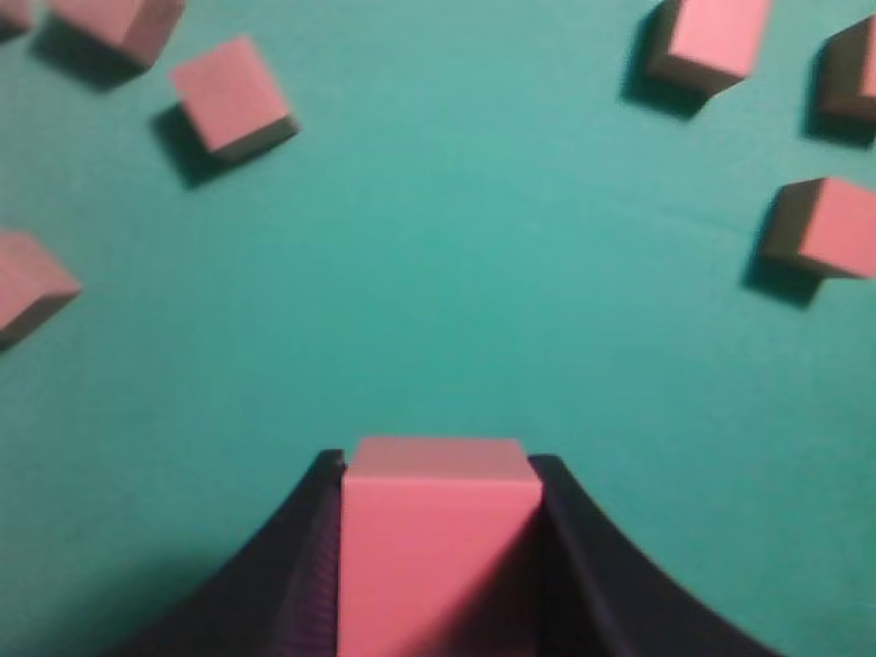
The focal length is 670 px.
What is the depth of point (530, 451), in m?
0.272
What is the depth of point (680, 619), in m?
0.072
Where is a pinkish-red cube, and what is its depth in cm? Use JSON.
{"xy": [706, 47], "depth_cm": 23.9}
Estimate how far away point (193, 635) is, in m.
0.067
